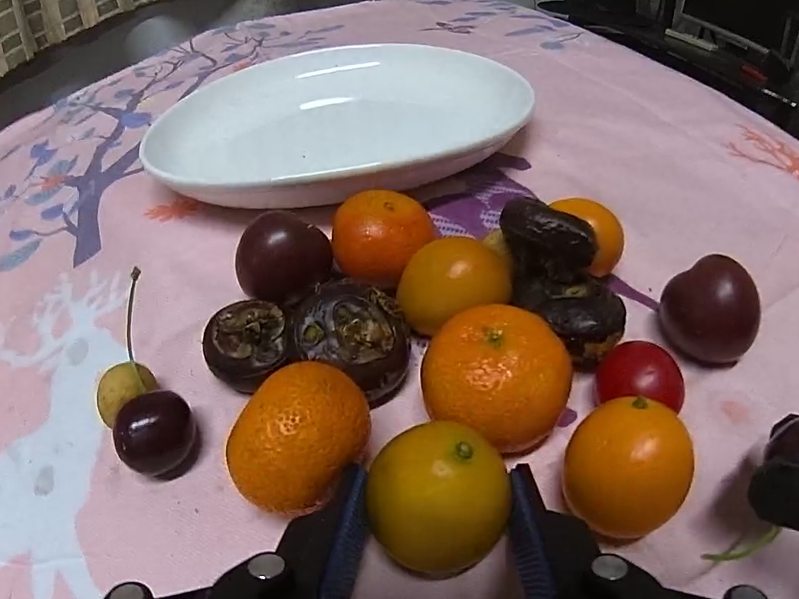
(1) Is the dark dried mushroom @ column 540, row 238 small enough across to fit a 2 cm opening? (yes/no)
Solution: no
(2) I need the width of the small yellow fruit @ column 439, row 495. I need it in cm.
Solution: around 3.5 cm
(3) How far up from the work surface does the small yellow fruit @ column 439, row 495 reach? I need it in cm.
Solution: around 3.6 cm
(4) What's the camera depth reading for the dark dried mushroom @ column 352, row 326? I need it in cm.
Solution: around 14.9 cm
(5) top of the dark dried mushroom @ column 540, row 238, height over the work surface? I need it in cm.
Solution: around 4.2 cm
